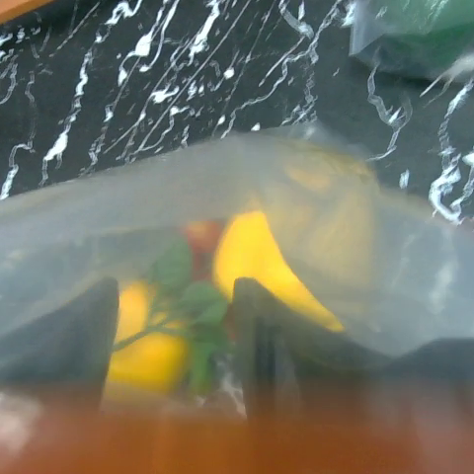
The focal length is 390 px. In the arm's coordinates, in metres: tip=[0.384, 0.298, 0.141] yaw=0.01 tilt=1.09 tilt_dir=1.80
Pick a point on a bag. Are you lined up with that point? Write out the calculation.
Bag: pixel (435, 39)
Going straight down, the gripper lands at: (247, 293)
Gap right in the picture ≈ 0.113 m
Gap up in the picture ≈ 0.126 m
Picture right, in the arm's axes = (cos(yaw), sin(yaw)) = (cos(0.01), sin(0.01)) = (1.000, 0.010)
Picture up, in the arm's axes = (-sin(yaw), cos(yaw)) = (-0.010, 1.000)
Move = gap right × picture right + gap up × picture up = 0.113 × (1.000, 0.010) + 0.126 × (-0.010, 1.000) = (0.112, 0.127) m
Target = tip + move = (0.384, 0.298) + (0.112, 0.127) = (0.496, 0.425) m
Length of the move = √(0.112² + 0.127²) = 0.169 m
Lined up (within 0.02 m)? 0.169 ≥ 0.02, so no
